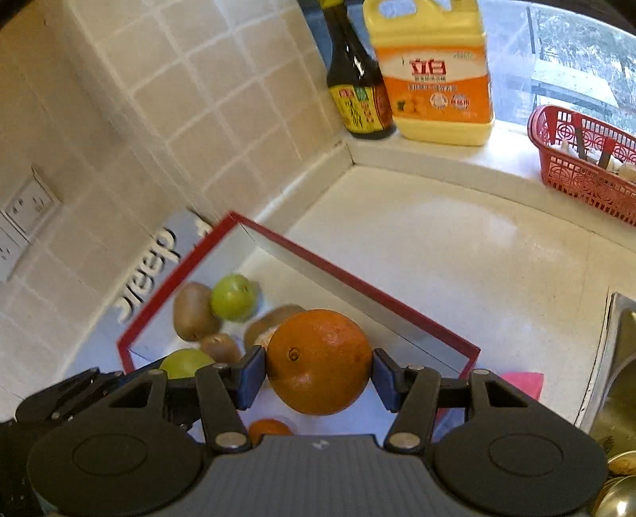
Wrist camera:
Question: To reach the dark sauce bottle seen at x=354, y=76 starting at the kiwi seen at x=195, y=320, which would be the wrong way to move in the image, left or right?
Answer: Left

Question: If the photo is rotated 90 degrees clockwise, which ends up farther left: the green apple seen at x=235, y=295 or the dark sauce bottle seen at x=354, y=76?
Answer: The green apple

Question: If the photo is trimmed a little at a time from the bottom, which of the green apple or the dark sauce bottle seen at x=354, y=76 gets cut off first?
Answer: The green apple

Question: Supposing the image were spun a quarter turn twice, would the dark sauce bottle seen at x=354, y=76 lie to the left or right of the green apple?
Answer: Left

